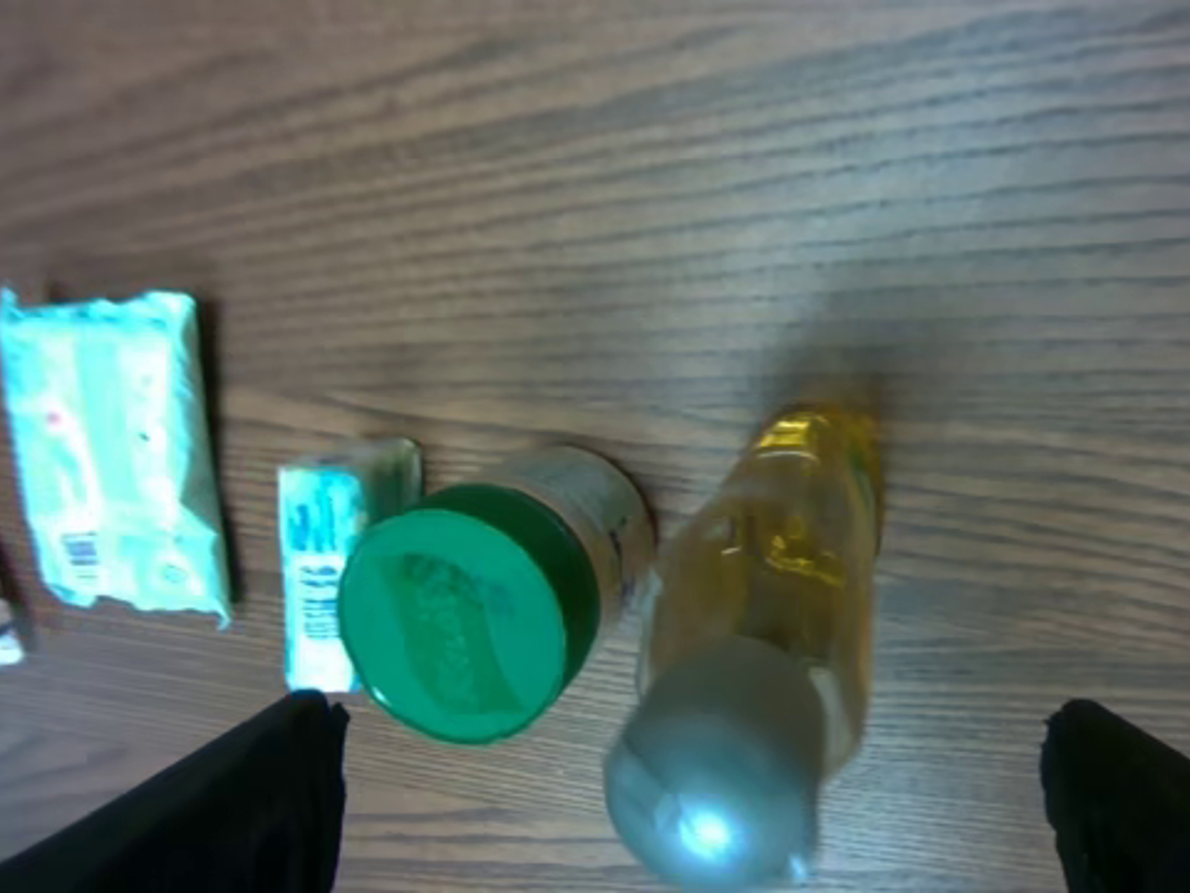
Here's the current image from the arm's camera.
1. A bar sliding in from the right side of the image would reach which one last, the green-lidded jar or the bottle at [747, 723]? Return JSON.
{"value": "the green-lidded jar"}
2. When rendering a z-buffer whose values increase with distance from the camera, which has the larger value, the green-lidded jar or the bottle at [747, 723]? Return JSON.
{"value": "the green-lidded jar"}
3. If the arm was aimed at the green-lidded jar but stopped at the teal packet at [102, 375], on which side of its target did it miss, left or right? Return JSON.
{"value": "left"}
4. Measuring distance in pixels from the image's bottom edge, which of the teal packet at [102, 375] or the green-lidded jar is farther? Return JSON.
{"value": "the teal packet"}
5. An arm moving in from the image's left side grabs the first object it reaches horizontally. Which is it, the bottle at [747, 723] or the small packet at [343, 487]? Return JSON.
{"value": "the small packet"}
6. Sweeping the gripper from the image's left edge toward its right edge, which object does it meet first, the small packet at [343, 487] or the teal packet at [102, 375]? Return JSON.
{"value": "the teal packet"}
